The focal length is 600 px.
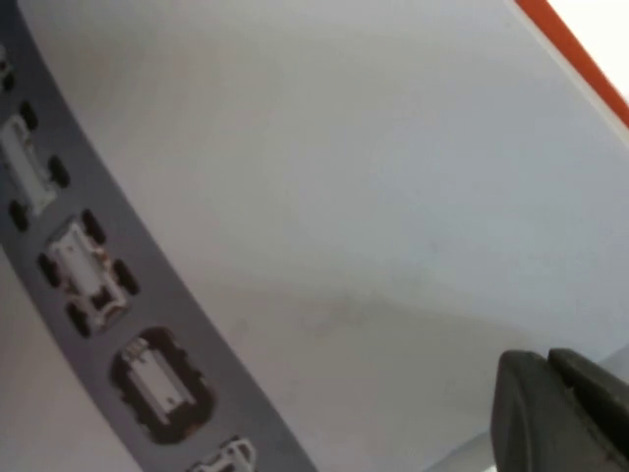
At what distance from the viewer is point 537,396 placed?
94 millimetres

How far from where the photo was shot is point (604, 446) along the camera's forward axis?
80 millimetres

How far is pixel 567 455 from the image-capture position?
7.8 centimetres

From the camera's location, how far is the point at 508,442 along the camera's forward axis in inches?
4.20

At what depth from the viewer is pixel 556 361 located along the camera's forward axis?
4.23 inches

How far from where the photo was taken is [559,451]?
7.9cm

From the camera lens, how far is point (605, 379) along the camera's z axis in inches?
3.93

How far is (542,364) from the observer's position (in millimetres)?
105

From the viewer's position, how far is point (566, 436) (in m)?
0.082
